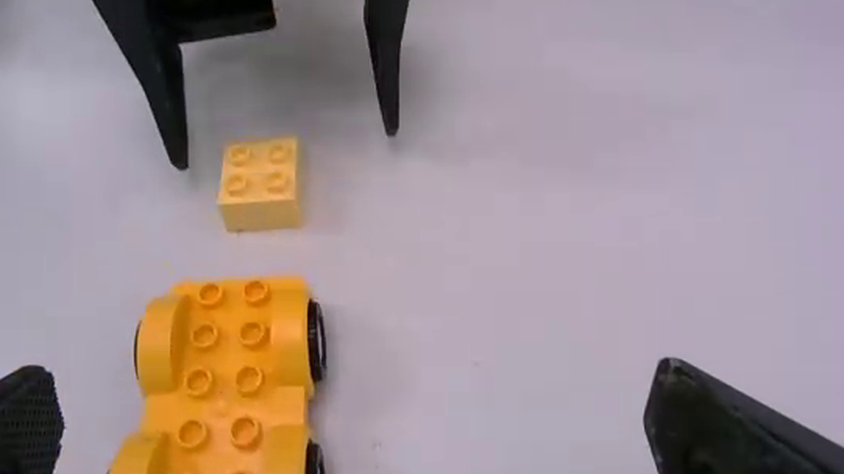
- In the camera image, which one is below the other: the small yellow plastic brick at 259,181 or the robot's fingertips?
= the robot's fingertips
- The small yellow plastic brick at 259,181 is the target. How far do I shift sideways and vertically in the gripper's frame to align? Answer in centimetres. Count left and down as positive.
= [+3.7, +4.1]
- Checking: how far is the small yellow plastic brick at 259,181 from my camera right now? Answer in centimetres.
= 25.4
